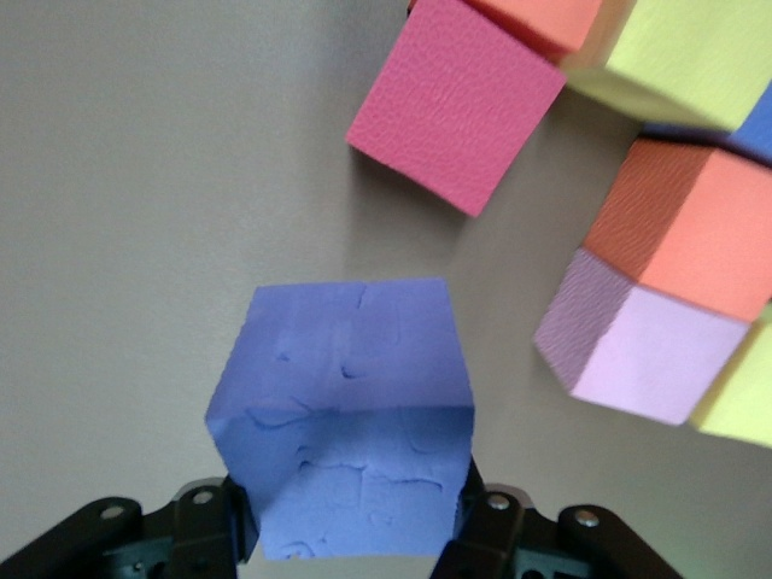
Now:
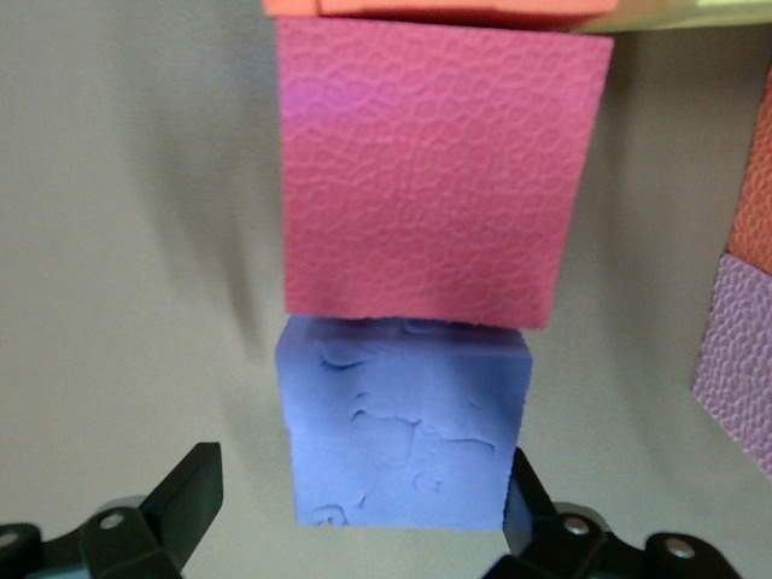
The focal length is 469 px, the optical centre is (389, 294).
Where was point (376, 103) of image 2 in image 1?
[452, 46]
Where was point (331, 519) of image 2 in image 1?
moved
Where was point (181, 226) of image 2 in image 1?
[257, 82]
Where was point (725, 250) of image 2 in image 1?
[580, 244]
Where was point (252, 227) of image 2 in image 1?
[306, 105]
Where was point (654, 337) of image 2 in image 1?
[524, 290]
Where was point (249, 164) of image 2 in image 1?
[325, 63]
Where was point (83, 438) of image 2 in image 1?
[82, 216]
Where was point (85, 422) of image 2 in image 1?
[92, 203]
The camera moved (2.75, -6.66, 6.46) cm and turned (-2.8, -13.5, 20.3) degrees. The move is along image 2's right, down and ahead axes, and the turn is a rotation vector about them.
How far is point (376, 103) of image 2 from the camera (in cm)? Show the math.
Match in image 1: (452, 46)
Lens distortion: small
Without the rotation = (452, 46) rotated by (2.8, 13.5, -20.3) degrees = (468, -21)
Shift in y = -21 - 103 = -124 px
Pixels from centre = -21 - 294 = -315 px
Depth = (focal length * move down - pixels from centre * move ahead) / shift = (469 * (-6.66) - (-315) * 6.46) / (-124) = (-3123.54 - (-2034.9)) / (-124) = -1088.64 / (-124) = 8.8 cm
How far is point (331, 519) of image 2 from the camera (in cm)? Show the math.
Match in image 1: it moved, so can't triangulate
Estimated depth ≈ 12.7 cm
